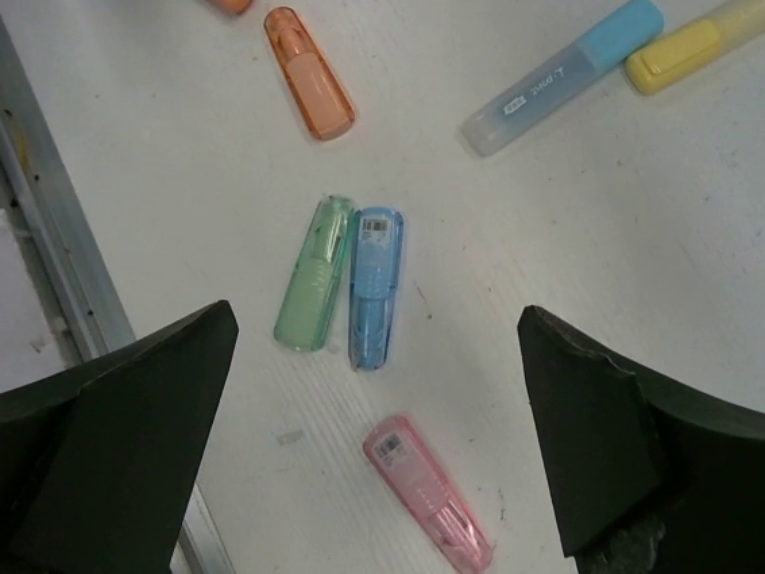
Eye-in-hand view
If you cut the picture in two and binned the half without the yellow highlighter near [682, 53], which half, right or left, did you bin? Left
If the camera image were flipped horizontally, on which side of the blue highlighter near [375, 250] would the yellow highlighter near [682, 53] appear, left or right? Left
